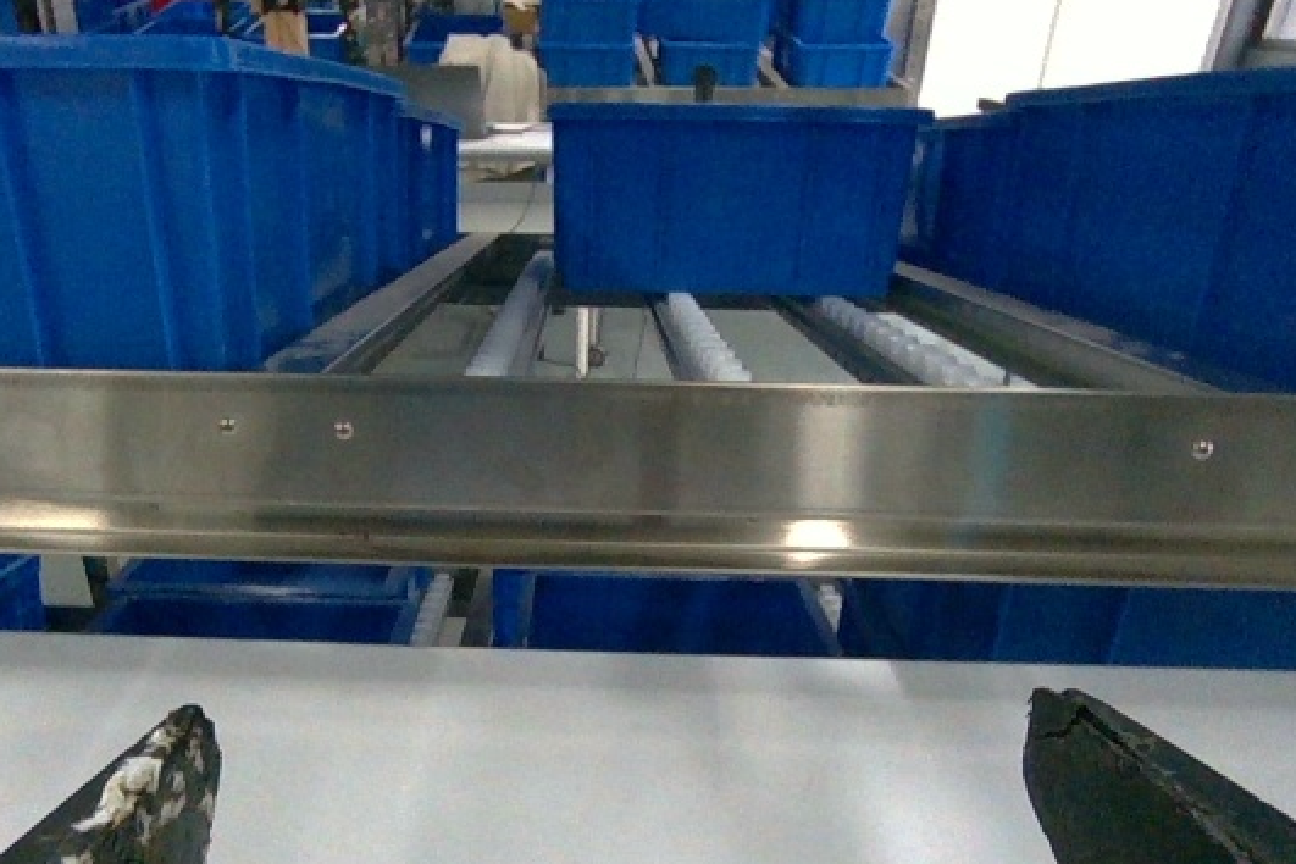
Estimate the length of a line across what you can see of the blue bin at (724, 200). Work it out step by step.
True size ≈ 31.8 cm
Edge pixels: (558, 198), (902, 203)
Size in the image = sqrt((902 - 558)^2 + (203 - 198)^2) = 344 px
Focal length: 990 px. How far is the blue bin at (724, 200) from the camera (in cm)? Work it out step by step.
Distance from the camera = focal length * true size / size in the image = 990 * 31.8 / 344 = 91.5 cm
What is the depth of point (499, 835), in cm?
45.0
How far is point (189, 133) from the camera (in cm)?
44.0
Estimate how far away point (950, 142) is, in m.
0.98
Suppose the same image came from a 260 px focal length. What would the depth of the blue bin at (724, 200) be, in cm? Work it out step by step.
Distance from the camera = focal length * true size / size in the image = 260 * 31.8 / 344 = 24.0 cm
